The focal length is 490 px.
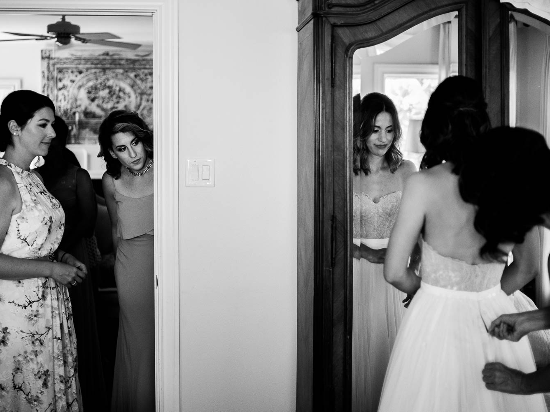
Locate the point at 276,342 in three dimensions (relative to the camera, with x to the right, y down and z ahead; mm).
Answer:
(7, 581, 2081)

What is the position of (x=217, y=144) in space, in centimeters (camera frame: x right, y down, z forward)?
(-24, -25, 202)

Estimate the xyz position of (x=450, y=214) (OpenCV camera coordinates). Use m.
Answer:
(0.45, 0.02, 1.28)

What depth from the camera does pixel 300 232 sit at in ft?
6.56

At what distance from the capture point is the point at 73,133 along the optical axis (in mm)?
5120

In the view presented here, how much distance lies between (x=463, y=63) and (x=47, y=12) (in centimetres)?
167

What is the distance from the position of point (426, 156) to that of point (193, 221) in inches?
39.4

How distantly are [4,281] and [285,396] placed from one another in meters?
1.22

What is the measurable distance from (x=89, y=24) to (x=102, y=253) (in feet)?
7.62

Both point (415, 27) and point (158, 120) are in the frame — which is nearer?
point (415, 27)

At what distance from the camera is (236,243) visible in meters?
2.05

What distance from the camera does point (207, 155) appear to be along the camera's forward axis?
2.02 m

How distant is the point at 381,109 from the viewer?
168 cm

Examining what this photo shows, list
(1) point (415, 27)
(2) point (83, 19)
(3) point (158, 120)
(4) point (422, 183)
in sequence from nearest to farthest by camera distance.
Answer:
1. (4) point (422, 183)
2. (1) point (415, 27)
3. (3) point (158, 120)
4. (2) point (83, 19)

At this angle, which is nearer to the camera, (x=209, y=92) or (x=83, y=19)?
(x=209, y=92)

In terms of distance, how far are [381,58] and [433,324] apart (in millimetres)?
888

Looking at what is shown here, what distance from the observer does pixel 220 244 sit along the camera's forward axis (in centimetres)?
205

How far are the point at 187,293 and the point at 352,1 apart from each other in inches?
50.7

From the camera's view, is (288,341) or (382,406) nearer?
(382,406)

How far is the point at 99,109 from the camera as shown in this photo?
16.9 ft

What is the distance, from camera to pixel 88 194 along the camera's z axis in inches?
106

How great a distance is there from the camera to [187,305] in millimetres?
2042

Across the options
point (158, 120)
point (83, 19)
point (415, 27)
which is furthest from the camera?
point (83, 19)
